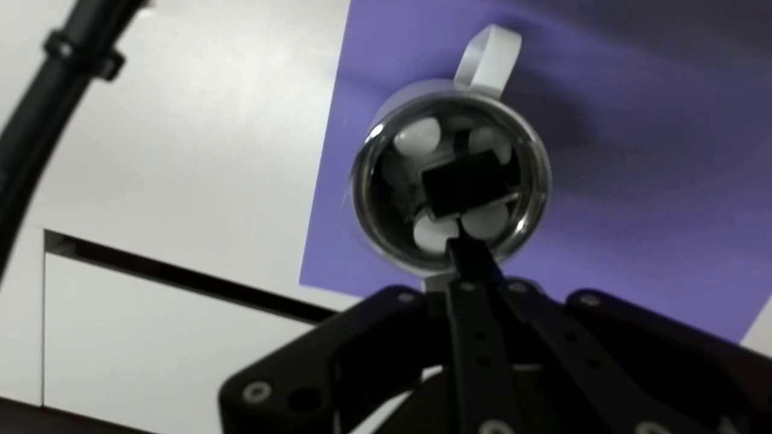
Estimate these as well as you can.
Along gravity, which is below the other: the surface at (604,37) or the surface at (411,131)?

the surface at (604,37)

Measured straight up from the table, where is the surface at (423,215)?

4 inches

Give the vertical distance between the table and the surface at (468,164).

4 inches

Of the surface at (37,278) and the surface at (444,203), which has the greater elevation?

the surface at (444,203)

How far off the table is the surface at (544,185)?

4 inches

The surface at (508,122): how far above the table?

4 inches

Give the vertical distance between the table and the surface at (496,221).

4 inches

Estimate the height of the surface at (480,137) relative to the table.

3 inches

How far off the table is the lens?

11 inches

